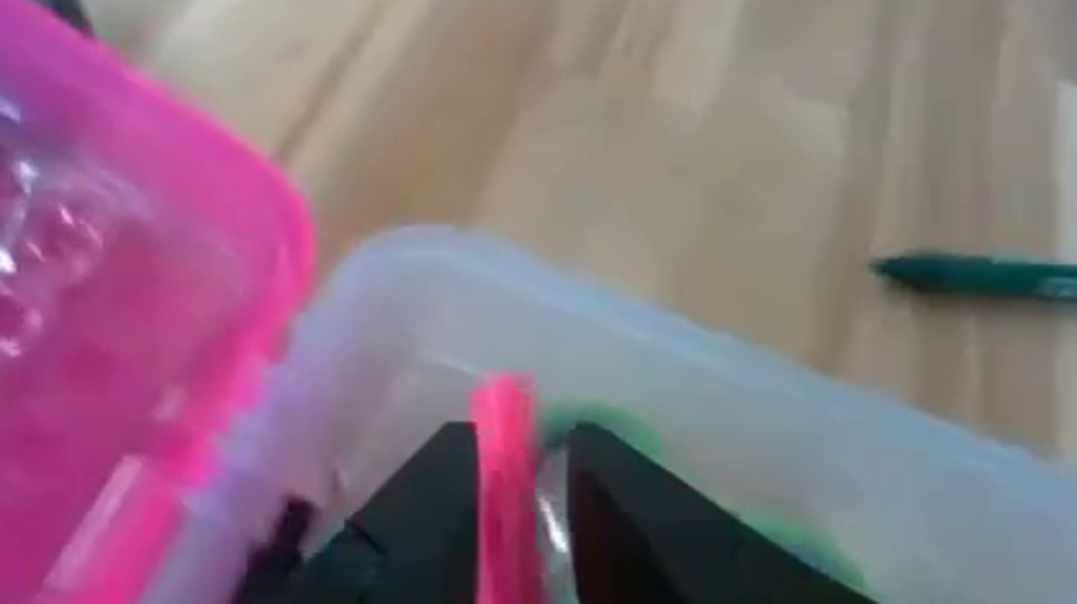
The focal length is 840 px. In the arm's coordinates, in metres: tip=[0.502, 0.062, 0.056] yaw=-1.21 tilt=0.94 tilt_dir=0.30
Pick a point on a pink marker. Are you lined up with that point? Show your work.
Pink marker: at (505, 548)
Spot straight below the gripper: (493, 576)
Offset right in the image ≈ -0.004 m
Offset up in the image ≈ -0.011 m (as if seen from straight overhead; perspective puts the point's pixel above the landing spot)
Image right, in the arm's axes = (cos(yaw), sin(yaw)) = (cos(-1.21), sin(-1.21)) = (0.353, -0.936)
Image up, in the arm's axes = (-sin(yaw), cos(yaw)) = (0.936, 0.353)
Move = offset right · image right + offset up · image up = -0.004 · (0.353, -0.936) + (-0.011) · (0.936, 0.353) = (-0.012, 0.000) m
Target = tip + move = (0.502, 0.062) + (-0.012, 0.000) = (0.490, 0.062) m
Distance to move = √((-0.012)² + 0.000²) = 0.012 m
Lined up (within 0.02 m)? 0.012 < 0.02, so yes
